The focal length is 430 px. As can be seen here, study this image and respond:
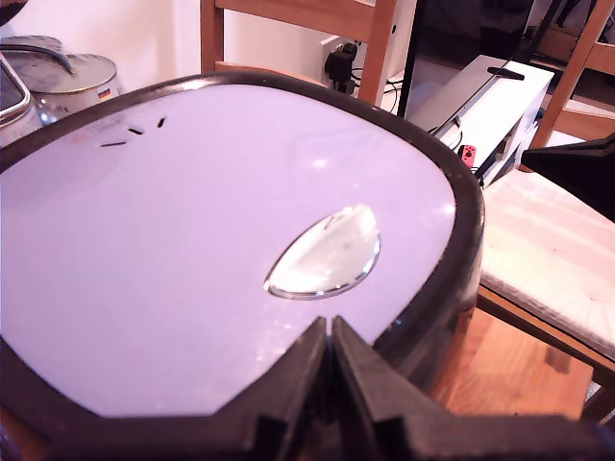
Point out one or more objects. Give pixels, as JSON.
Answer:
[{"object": "lens-shaped silver inset", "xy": [325, 252]}, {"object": "lid", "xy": [192, 241]}]

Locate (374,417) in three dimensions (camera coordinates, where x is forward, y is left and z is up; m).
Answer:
(0.077, -0.011, -0.033)

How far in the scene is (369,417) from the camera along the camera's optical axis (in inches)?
3.08

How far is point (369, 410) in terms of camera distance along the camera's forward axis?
0.08 m

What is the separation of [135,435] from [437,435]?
3.8 centimetres

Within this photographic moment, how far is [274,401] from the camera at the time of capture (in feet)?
0.28

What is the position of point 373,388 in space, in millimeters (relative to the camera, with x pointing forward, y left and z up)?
(88, -13, -32)

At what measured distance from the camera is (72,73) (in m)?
0.44

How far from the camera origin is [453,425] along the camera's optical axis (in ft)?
0.18

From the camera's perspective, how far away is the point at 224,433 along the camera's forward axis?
56mm

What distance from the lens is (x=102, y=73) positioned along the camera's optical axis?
459mm

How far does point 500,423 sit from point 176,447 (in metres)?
0.04

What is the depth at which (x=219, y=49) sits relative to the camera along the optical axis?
0.76 meters

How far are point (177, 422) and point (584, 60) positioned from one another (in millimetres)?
1065
